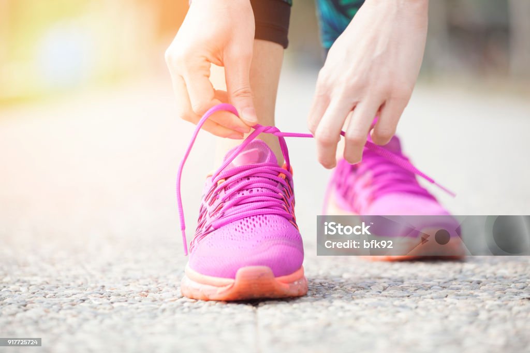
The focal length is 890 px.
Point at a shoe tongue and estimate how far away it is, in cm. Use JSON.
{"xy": [252, 155], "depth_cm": 77.2}
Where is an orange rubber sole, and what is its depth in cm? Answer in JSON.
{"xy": [244, 285], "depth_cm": 69.0}
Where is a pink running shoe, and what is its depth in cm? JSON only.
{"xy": [246, 226], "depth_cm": 73.3}
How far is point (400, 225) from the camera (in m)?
0.880
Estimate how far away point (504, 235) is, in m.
0.924
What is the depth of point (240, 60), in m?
0.724
